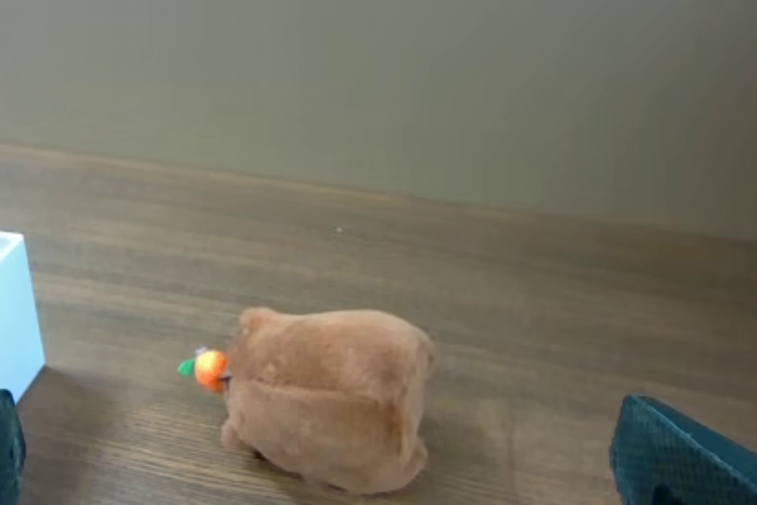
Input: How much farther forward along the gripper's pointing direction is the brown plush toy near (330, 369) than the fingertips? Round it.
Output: About 14 cm along the axis.
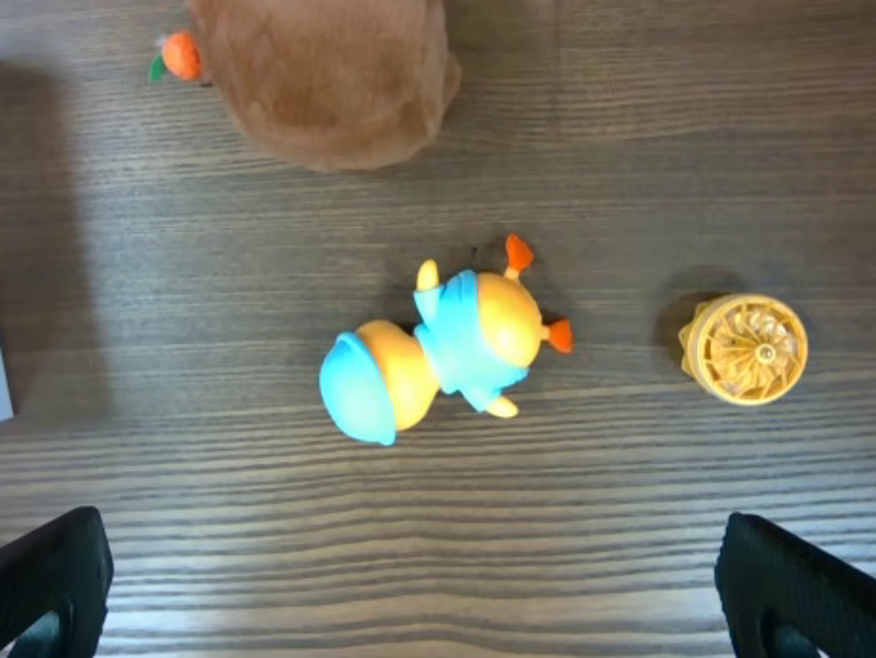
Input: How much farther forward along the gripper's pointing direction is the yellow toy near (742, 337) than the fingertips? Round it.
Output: About 18 cm along the axis.
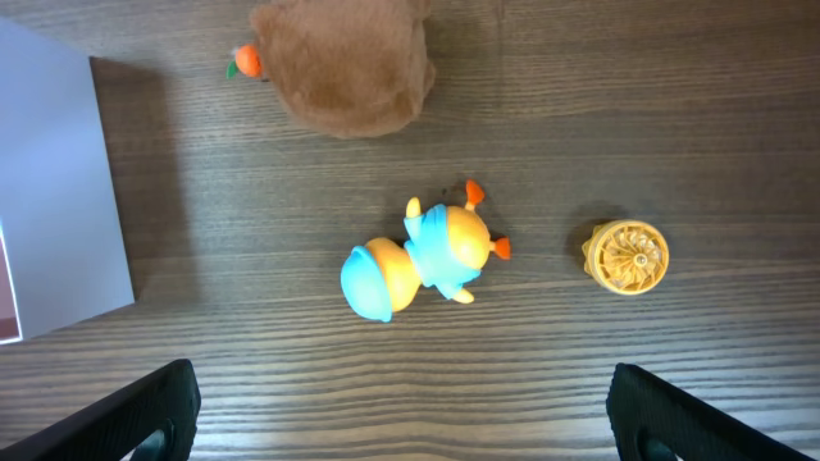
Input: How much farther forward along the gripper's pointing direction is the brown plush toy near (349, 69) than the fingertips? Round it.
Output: About 16 cm along the axis.
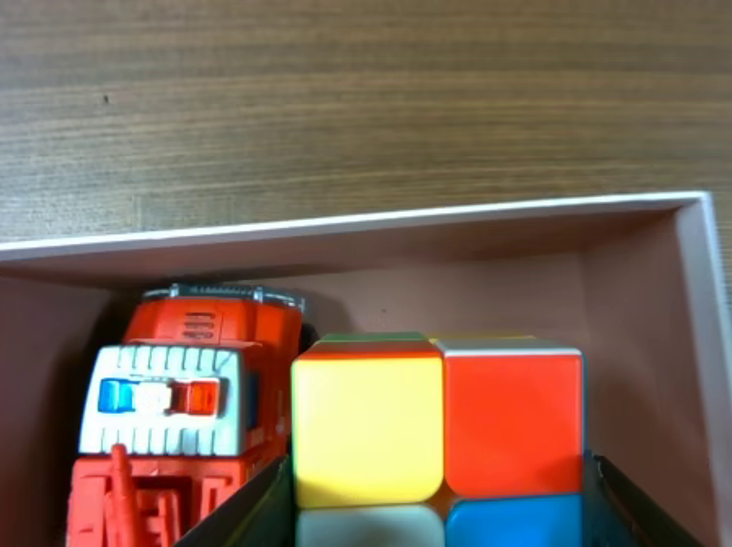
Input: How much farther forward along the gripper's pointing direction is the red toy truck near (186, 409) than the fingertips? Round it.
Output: About 4 cm along the axis.
